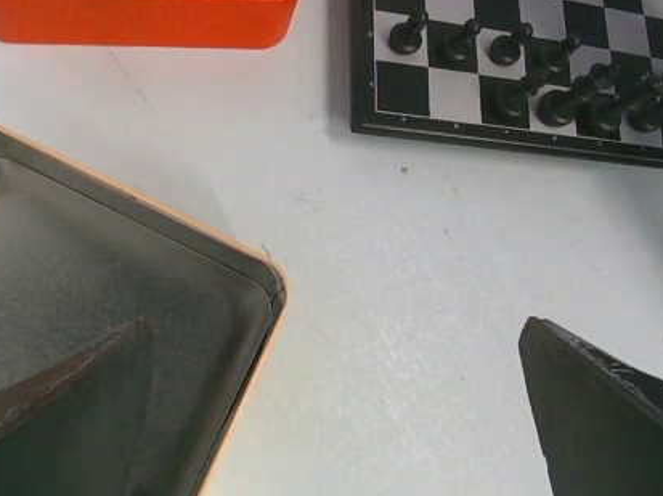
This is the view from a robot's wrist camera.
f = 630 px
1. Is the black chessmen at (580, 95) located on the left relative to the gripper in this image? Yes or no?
no
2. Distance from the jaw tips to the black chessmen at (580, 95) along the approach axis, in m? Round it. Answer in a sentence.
The along-axis distance from the fingertips to the black chessmen at (580, 95) works out to 0.23 meters.
